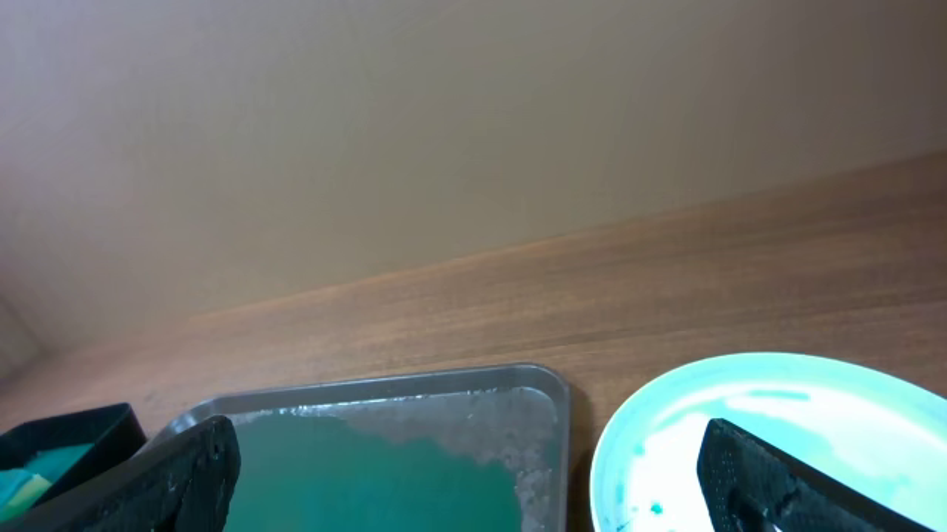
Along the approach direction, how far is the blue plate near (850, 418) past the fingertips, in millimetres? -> Roughly 132 millimetres
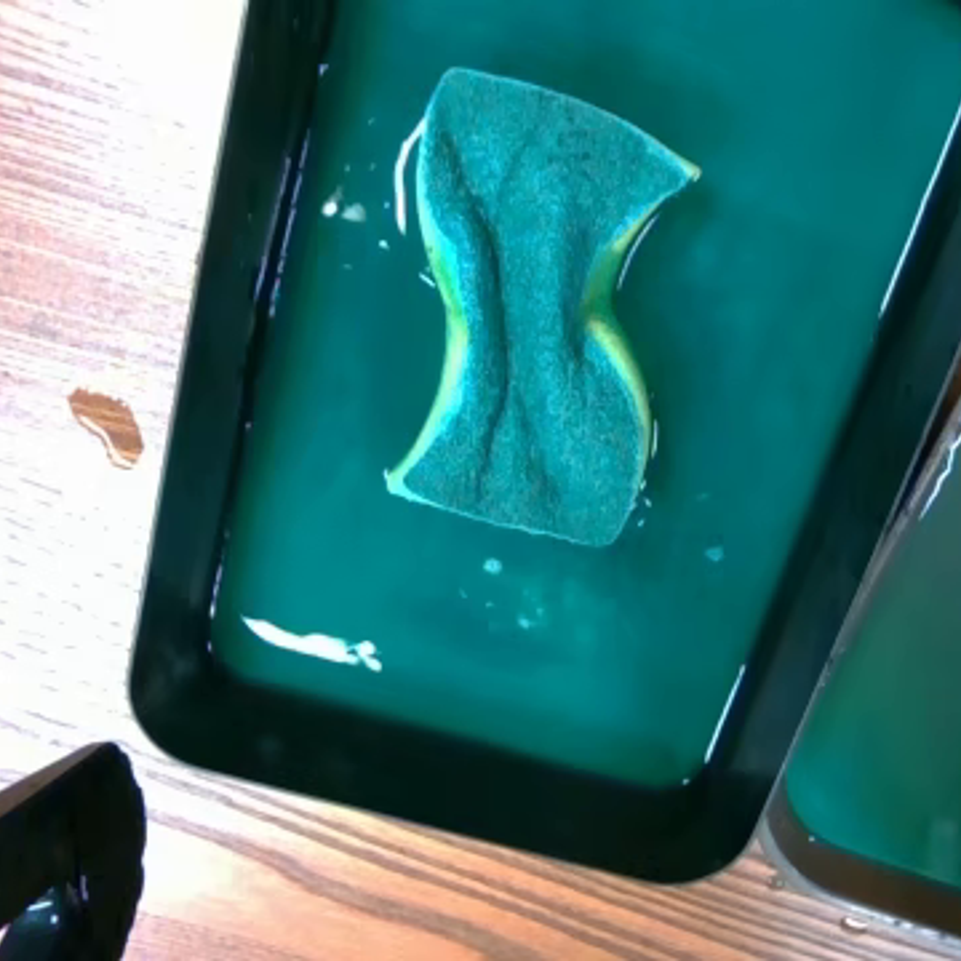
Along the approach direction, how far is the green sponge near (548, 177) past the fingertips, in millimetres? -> Roughly 151 millimetres
